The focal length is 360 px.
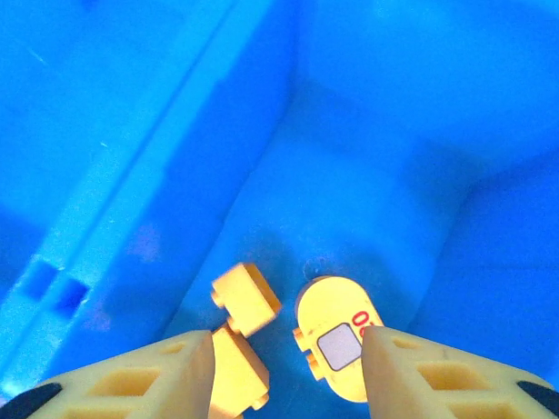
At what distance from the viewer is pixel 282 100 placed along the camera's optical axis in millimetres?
208

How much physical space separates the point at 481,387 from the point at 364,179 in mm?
169

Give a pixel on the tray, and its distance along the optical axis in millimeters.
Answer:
(402, 129), 228 millimeters

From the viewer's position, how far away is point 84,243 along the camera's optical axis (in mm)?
108

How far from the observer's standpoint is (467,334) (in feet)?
0.495

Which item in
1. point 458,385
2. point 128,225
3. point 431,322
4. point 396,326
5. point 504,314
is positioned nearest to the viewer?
point 458,385

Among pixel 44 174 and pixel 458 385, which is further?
pixel 44 174

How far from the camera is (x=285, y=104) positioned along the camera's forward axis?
0.220 meters

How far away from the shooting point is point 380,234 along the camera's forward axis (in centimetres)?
21.8

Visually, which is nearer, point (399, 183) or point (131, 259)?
point (131, 259)

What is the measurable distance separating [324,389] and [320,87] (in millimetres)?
186

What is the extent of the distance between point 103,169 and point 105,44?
0.172 metres

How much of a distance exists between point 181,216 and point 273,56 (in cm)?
8.0

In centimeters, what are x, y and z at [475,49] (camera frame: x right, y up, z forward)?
(8.5, 6.9, 15.0)

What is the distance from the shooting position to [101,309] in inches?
4.63

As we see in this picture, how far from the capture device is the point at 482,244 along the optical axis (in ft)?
0.585

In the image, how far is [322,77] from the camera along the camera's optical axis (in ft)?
0.735

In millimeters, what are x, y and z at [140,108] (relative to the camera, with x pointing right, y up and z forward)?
(-45, 33, 116)
